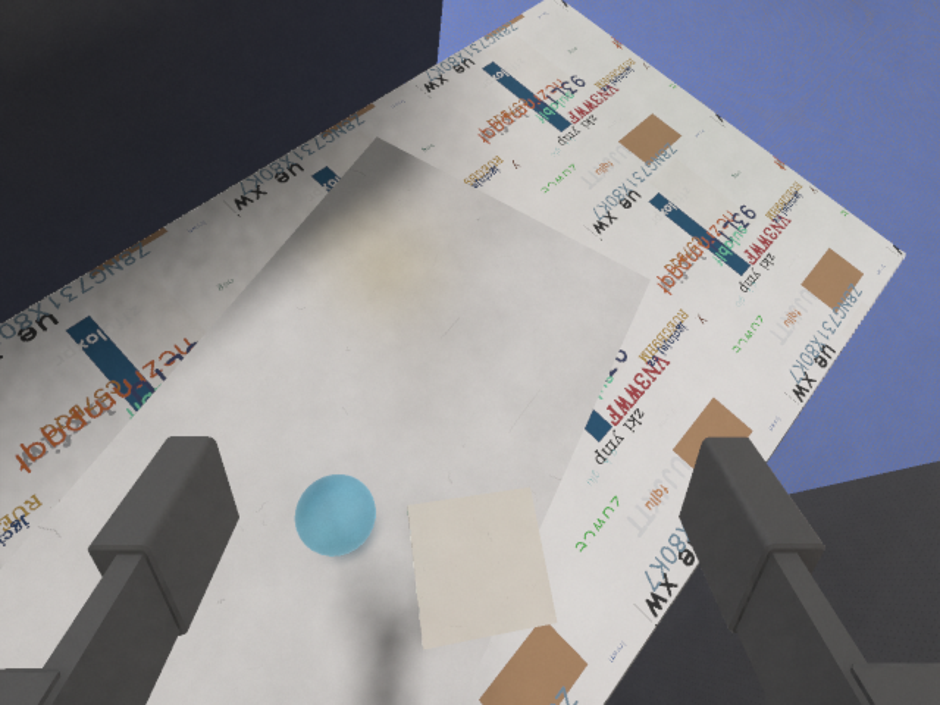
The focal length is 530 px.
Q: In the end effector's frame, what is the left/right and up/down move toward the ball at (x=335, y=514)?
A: left: 8.6 centimetres, then down: 20.0 centimetres
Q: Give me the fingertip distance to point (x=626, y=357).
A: about 42.1 centimetres
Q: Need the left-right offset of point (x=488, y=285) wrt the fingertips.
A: right: 2.4 centimetres
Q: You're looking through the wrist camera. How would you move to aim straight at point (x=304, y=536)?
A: left: 10.9 centimetres, then down: 21.7 centimetres
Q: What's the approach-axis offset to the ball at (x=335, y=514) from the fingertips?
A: about 17.0 centimetres
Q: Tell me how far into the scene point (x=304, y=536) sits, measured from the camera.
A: about 36.1 centimetres
